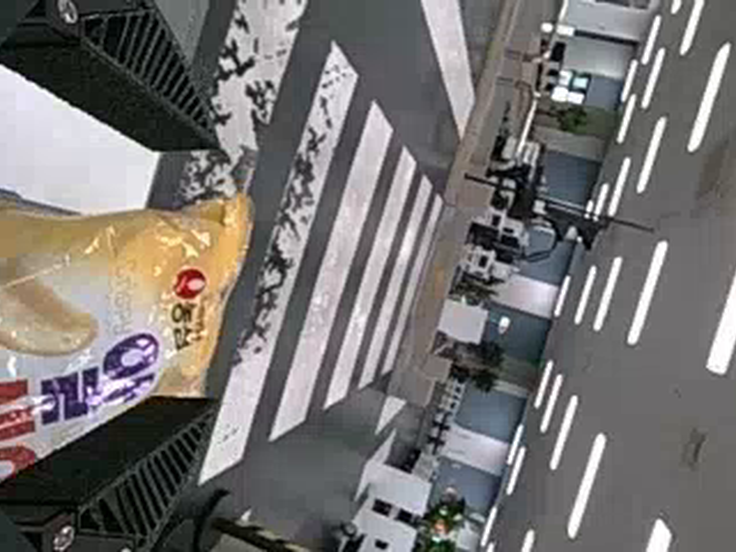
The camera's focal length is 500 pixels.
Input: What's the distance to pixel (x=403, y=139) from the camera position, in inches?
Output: Approximately 154.1 inches.
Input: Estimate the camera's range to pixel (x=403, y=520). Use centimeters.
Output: The depth is 772.1 centimeters.
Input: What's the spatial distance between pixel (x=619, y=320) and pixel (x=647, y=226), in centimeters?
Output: They're about 138.7 centimeters apart.
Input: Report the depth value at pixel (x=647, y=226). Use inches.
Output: Close to 265.6 inches.
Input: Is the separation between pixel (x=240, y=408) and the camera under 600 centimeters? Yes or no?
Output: yes
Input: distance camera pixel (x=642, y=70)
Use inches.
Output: Roughly 450.6 inches from the viewpoint.
